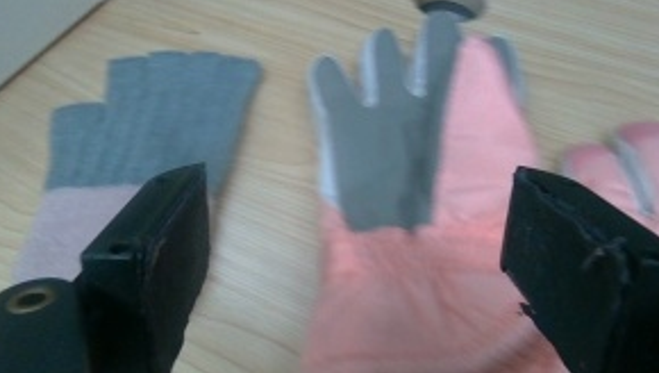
(1) From the camera, how far is pixel <164, 224>? In m, please.
Solution: 0.077
(2) distance from camera to pixel <98, 246>? In m, please.
Solution: 0.069
(3) pixel <562, 171> vs pixel <171, 319>, which is further away
Solution: pixel <562, 171>
(4) Tell me how far into the scene pixel <148, 324> sits, measured from the camera. In m, please.
Solution: 0.069
(5) If I'm looking through this camera, how far away is pixel <351, 196>? In m, please.
Solution: 0.216
